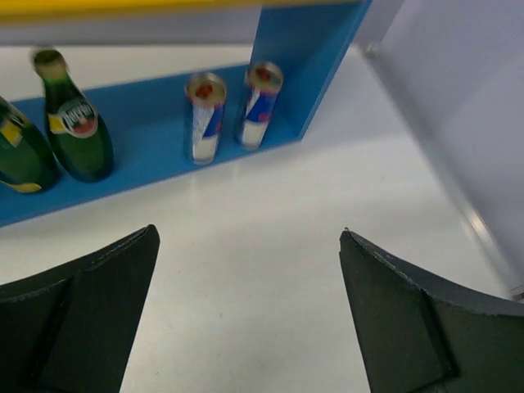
fingertips to the can near [206, 90], forward component along the approach axis only? Use metres.
About 0.27 metres, forward only.
gripper pushed 0.1 metres where it points... still short of the green bottle near [28, 165]?
Yes
Align with the Perrier bottle near [75, 127]: left or right?
Left!
How far ahead of the fingertips, along the approach axis, is the Perrier bottle near [75, 127]? Use metres.
That'd be 0.20 metres.
Should the TCP slide left or right to align with the green bottle near [28, 165]?
Left!
Where does the can near [206, 90] sit, left or right, with respect to the gripper?
Looks like left.
